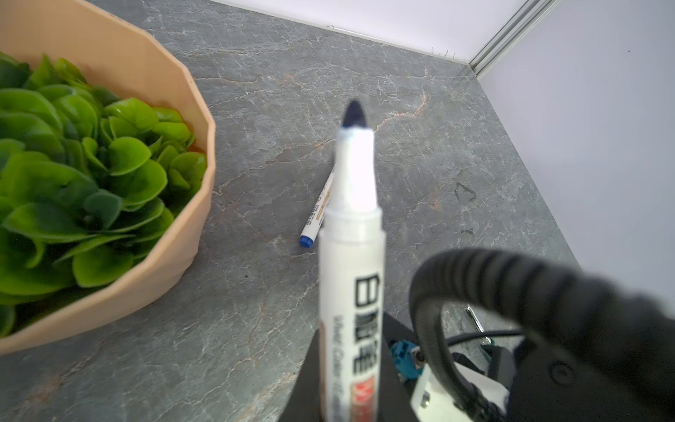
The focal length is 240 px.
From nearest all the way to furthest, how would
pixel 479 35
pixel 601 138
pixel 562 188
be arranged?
1. pixel 601 138
2. pixel 562 188
3. pixel 479 35

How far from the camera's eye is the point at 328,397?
5.2cm

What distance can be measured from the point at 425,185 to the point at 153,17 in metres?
0.376

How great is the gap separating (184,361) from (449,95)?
542mm

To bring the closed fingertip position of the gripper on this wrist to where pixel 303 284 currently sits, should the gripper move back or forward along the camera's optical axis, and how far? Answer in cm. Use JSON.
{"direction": "forward", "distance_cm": 12.6}

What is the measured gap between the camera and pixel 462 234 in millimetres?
338

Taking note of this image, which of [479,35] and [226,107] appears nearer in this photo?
[226,107]

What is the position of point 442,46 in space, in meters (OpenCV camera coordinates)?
(0.227, -0.340, 0.536)

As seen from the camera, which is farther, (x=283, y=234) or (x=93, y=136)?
(x=283, y=234)

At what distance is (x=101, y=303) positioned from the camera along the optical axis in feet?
0.255

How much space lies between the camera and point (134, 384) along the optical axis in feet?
0.503

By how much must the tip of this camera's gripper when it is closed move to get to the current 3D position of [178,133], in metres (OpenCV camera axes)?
(-0.083, -0.086, 0.027)

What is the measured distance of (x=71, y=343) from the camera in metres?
0.149

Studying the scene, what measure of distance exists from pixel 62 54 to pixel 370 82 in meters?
0.340

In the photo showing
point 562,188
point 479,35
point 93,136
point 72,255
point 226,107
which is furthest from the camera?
point 479,35

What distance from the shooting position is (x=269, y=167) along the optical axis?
25.1 centimetres

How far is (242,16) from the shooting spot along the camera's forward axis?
31.5 cm

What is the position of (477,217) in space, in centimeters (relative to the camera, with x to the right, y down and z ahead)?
(20.7, 1.4, 36.5)

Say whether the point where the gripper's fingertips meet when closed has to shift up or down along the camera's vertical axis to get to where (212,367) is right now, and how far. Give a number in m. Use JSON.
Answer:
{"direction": "down", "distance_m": 0.058}

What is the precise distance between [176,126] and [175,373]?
0.155 meters

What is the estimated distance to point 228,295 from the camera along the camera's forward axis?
19.3cm

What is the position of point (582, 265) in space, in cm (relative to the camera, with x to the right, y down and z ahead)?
(49.7, 11.3, 49.1)

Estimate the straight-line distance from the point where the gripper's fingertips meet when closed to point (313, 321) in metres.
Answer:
0.129

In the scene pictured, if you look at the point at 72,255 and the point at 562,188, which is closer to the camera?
the point at 72,255

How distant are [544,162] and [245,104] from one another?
0.607m

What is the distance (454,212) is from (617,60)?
424 millimetres

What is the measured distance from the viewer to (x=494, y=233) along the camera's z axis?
1.213ft
